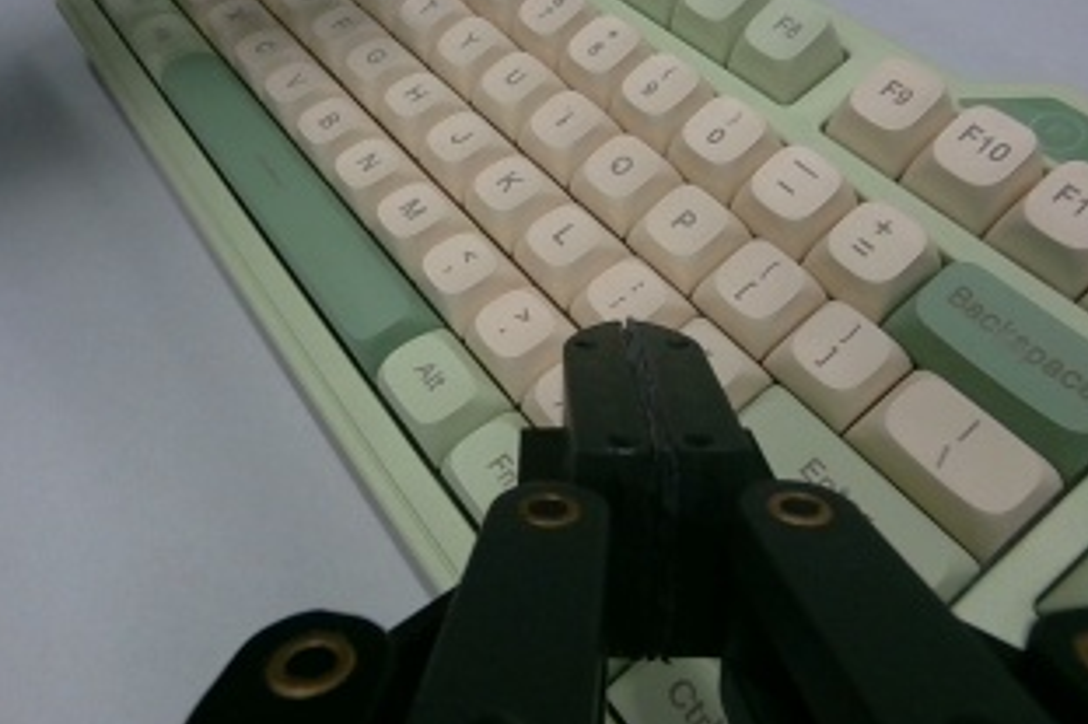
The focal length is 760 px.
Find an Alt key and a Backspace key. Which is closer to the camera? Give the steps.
Alt key: pixel (428, 379), depth ≈ 14.0 cm
Backspace key: pixel (1026, 365), depth ≈ 11.8 cm
Compare the depths: 11.8 < 14.0
Closer: Backspace key
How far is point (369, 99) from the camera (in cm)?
18.5
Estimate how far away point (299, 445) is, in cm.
16.9
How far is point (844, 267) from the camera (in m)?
0.133
